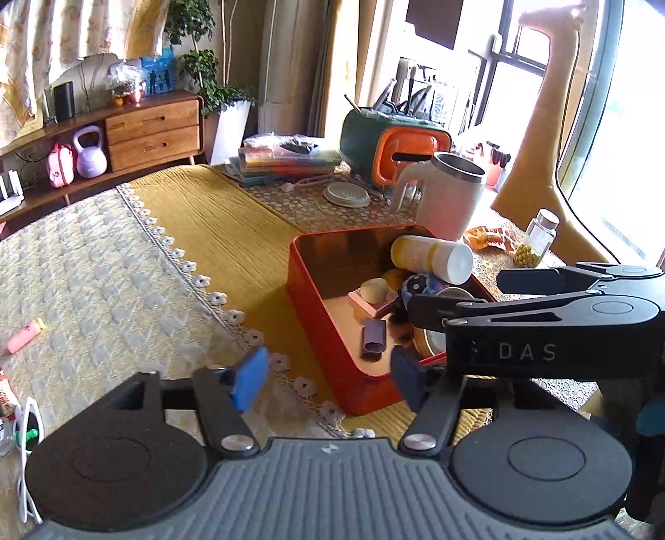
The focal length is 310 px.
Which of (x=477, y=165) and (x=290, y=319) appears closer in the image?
(x=290, y=319)

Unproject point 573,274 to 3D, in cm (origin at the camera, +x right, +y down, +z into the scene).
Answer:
(15.9, -0.2, 15.6)

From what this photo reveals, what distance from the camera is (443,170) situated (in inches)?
15.60

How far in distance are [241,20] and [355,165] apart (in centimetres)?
148.4

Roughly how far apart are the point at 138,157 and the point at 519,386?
5.578 ft

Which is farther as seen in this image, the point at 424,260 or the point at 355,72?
the point at 355,72

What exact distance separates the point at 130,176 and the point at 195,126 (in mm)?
438

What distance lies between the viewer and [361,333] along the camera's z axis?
0.313 metres

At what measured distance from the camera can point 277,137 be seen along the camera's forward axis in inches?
23.45

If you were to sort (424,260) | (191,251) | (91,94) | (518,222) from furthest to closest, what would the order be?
(91,94), (518,222), (191,251), (424,260)

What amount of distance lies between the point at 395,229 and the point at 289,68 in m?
1.525

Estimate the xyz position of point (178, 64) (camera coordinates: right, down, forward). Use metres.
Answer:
(-0.859, -1.215, 1.314)

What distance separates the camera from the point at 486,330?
0.091m

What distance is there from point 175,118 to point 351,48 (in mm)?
987

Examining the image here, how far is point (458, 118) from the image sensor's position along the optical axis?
230.9 centimetres

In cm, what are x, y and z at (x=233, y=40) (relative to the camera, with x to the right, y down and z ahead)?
(-53.1, -132.2, 130.7)

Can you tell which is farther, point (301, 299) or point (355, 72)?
point (355, 72)

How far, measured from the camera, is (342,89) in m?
1.445

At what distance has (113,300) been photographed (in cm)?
30.0

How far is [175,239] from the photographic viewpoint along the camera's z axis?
39.8 cm

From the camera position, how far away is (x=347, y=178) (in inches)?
23.93

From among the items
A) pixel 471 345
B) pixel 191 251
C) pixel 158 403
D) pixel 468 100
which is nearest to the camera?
pixel 158 403

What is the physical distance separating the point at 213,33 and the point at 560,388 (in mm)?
1950
